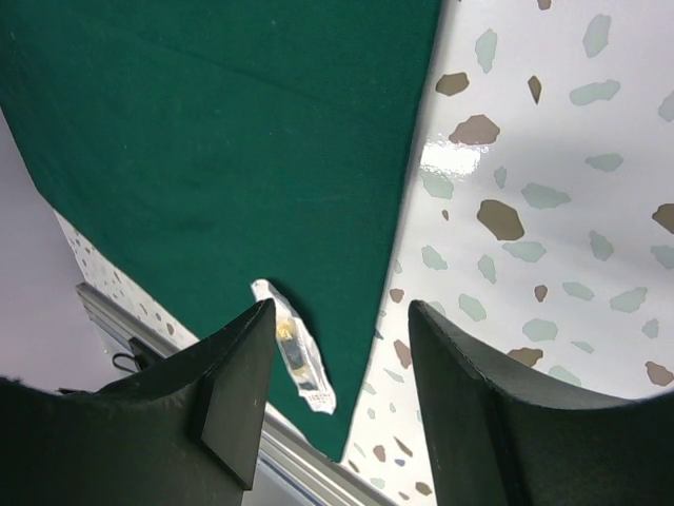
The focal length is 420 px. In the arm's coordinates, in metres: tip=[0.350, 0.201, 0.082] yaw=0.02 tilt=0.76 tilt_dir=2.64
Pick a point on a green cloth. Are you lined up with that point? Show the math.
Green cloth: at (221, 141)
Where the gripper would land if lowered straight down: (439, 238)
Error right in the image ≈ -0.157 m
Error up in the image ≈ 0.022 m
Image right, in the arm's axes = (cos(yaw), sin(yaw)) = (cos(0.02), sin(0.02)) = (1.000, 0.020)
Image up, in the arm's axes = (-sin(yaw), cos(yaw)) = (-0.020, 1.000)
Move = error right × image right + error up × image up = -0.157 × (1.000, 0.020) + 0.022 × (-0.020, 1.000) = (-0.157, 0.019) m
Target = tip + move = (0.350, 0.201) + (-0.157, 0.019) = (0.193, 0.220) m
Distance to move = √((-0.157)² + 0.019²) = 0.158 m
Lined up (within 0.02 m)? 0.158 ≥ 0.02, so no
